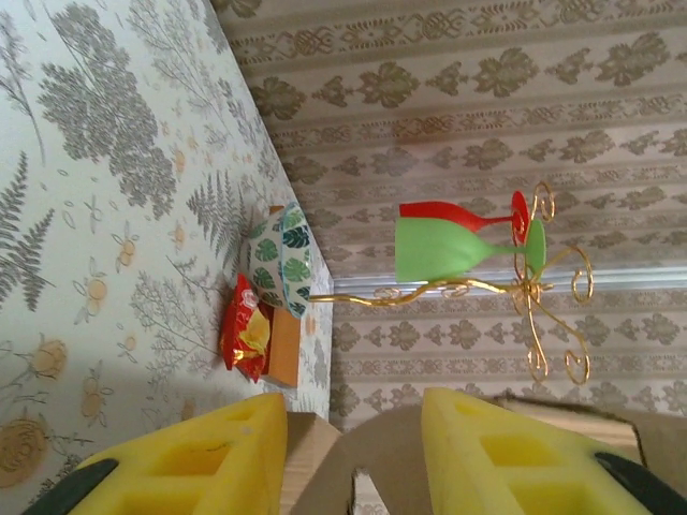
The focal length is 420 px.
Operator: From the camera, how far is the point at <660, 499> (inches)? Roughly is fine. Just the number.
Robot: 2
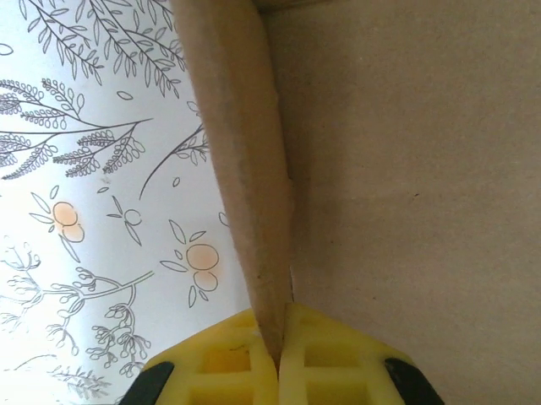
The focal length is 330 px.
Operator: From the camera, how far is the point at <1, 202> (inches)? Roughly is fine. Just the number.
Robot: 5
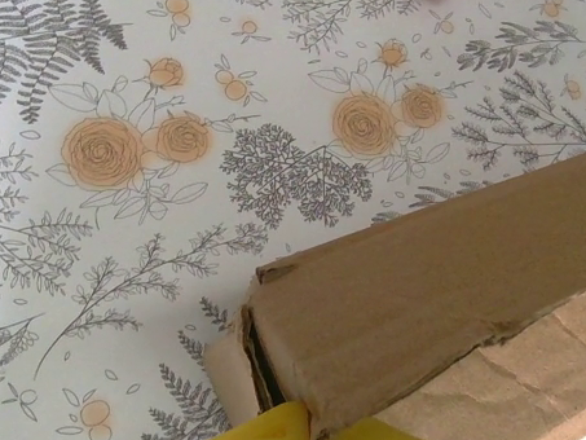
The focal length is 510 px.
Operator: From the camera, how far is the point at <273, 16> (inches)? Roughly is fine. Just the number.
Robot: 12
